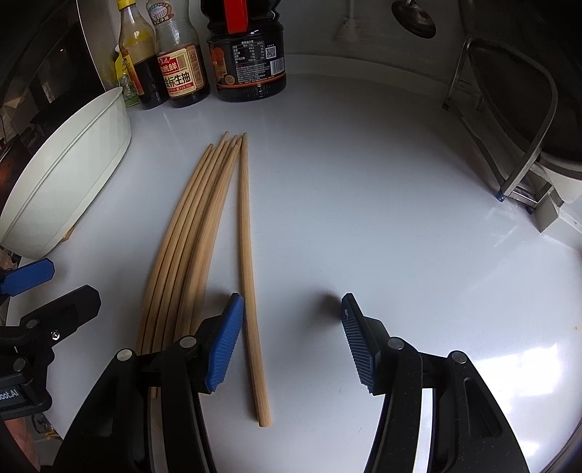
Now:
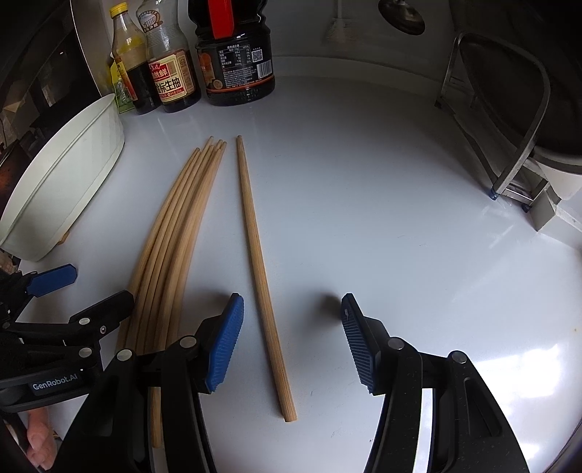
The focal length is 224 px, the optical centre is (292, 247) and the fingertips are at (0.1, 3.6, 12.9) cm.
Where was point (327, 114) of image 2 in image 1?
[339, 113]
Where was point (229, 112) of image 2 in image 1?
[240, 109]
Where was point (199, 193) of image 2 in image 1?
[218, 188]
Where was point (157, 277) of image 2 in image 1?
[174, 276]
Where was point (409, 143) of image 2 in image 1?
[419, 144]
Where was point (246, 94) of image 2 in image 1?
[259, 91]
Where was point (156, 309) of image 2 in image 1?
[175, 309]
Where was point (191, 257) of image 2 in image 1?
[212, 255]
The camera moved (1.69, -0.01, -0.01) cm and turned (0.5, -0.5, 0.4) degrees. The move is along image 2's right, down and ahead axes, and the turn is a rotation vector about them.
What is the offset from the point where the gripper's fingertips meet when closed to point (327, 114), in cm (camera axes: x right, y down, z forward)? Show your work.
In image 1: (339, 113)
Lens distortion: too large to triangulate
Estimated depth: about 22.6 cm
Right of the camera: about 4.2 cm
Down from the camera: about -15.7 cm
Offset = (right, down, depth) - fingertips = (4.2, -15.7, 22.6) - (0.1, 3.6, 12.9) = (4.1, -19.3, 9.7) cm
If I closed now, would that point be between the fingertips? no
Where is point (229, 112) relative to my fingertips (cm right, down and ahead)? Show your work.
In image 1: (240, 109)
Lens distortion: too large to triangulate
Estimated depth: about 24.2 cm
Right of the camera: about -8.1 cm
Down from the camera: about -17.4 cm
Offset = (right, down, depth) - fingertips = (-8.1, -17.4, 24.2) - (0.1, 3.6, 12.9) = (-8.2, -21.0, 11.3) cm
If I closed now, would that point be between the fingertips? no
